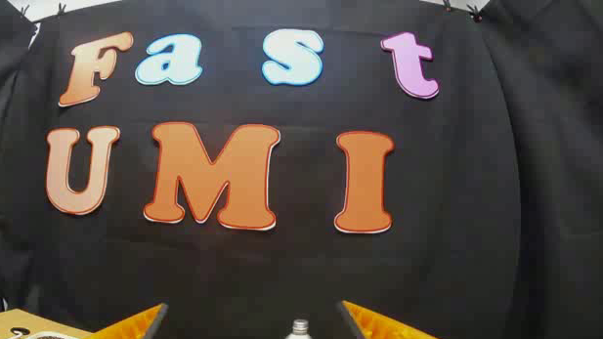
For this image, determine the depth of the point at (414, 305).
77.8 cm

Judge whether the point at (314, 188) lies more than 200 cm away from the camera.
no

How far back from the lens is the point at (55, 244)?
78.0 cm

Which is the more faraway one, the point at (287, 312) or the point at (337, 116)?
the point at (337, 116)

